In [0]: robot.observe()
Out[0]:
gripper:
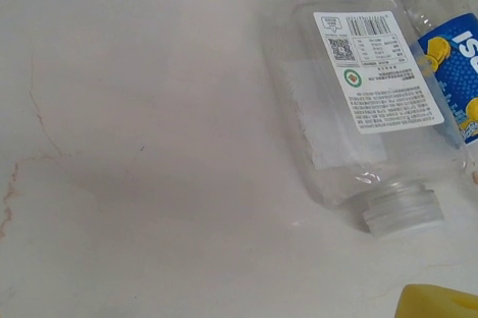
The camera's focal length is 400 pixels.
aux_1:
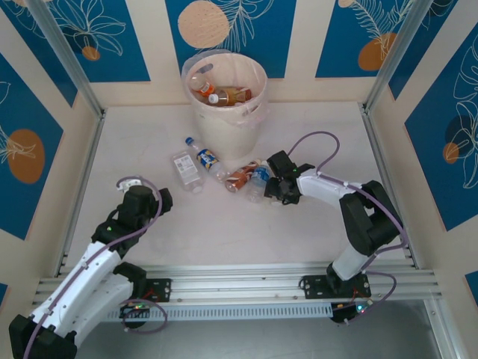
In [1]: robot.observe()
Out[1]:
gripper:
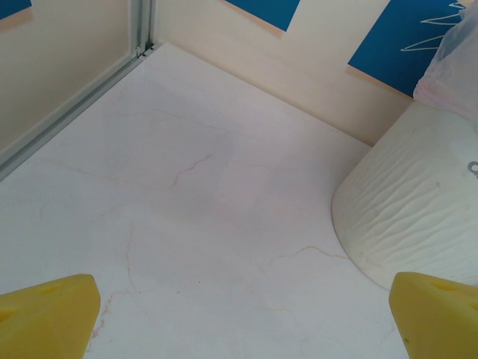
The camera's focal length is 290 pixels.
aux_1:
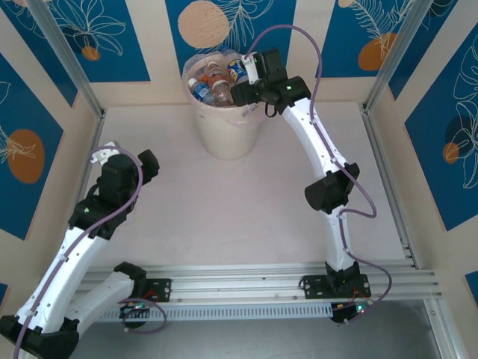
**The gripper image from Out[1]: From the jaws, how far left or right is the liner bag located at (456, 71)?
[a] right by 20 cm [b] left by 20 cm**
a

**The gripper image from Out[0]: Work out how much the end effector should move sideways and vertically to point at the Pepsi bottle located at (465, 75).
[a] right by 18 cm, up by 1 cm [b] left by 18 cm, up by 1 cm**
a

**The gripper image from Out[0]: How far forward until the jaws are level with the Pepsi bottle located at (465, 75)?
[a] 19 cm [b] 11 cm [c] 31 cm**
a

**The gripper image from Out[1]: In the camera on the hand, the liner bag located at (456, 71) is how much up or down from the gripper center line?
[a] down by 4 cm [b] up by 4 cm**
b

